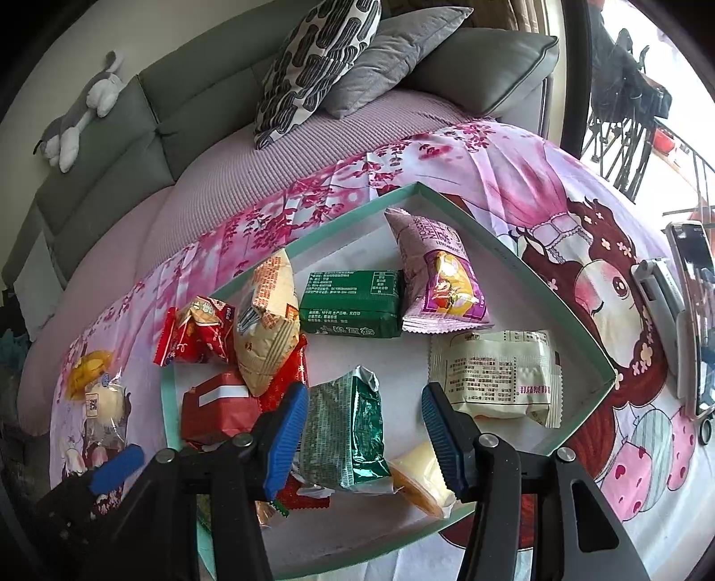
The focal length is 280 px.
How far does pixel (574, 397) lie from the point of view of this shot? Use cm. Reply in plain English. It's about 13.1 centimeters away.
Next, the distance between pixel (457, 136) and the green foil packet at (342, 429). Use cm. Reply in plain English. I get 39.0 centimeters.
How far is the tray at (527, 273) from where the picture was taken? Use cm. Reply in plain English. 16.1 centimeters from the camera.
